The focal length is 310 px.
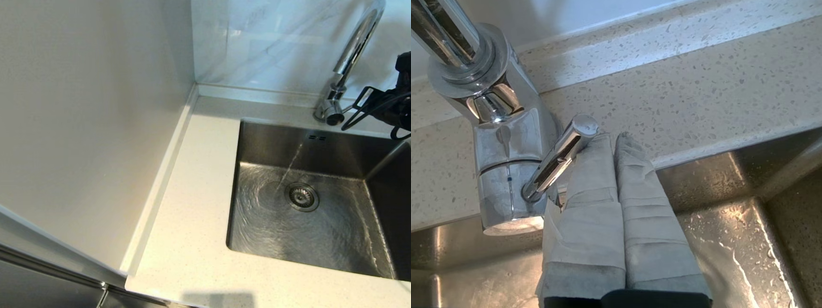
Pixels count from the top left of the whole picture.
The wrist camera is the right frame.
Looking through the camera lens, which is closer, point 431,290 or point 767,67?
point 767,67

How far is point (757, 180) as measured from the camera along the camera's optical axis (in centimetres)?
38.5

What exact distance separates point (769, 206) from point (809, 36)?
225 mm

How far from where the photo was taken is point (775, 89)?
28.2cm

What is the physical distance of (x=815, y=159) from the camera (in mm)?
329

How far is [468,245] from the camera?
340mm

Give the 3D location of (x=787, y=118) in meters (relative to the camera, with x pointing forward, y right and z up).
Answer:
(0.269, 0.138, 0.029)

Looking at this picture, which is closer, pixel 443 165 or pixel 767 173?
pixel 443 165

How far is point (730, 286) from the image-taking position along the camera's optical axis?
1.380 ft

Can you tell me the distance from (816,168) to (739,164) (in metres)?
0.089

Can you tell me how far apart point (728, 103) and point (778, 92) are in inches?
1.63

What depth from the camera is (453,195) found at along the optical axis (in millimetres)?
261

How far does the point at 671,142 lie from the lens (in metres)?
0.270

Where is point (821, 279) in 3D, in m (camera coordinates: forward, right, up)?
(0.368, 0.226, -0.141)

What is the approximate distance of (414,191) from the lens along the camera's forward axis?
0.867 feet

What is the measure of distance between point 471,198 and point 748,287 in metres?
0.365

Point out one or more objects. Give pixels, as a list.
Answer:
- lever handle (556,160)
